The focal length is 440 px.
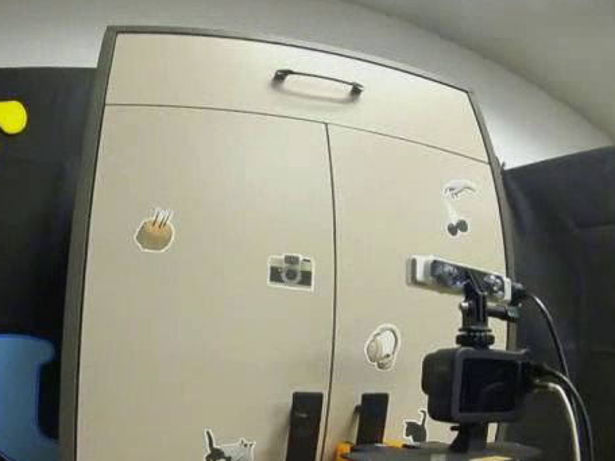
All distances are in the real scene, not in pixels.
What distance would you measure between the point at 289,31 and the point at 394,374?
44.95 inches

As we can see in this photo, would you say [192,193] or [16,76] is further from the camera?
[16,76]

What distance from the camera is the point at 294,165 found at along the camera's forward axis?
0.489 meters

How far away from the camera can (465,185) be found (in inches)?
22.65

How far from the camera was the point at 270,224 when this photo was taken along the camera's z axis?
0.453 m

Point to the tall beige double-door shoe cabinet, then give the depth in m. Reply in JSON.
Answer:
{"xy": [92, 383], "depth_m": 0.339}

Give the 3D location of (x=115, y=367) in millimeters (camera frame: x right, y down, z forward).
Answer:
(-177, 143, 352)

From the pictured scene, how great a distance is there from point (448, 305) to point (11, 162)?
0.842 meters

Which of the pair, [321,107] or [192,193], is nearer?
[192,193]

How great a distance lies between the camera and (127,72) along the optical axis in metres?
0.470

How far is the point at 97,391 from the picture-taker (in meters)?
0.338

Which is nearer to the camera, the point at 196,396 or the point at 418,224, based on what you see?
the point at 196,396

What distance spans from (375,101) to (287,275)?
1.027ft

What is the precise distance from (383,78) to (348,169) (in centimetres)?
20.7

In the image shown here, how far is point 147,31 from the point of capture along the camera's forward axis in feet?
1.666

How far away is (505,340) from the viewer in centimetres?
51.7

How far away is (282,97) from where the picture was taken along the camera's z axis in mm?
523

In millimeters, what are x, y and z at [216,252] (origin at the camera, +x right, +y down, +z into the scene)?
(-90, 25, 423)
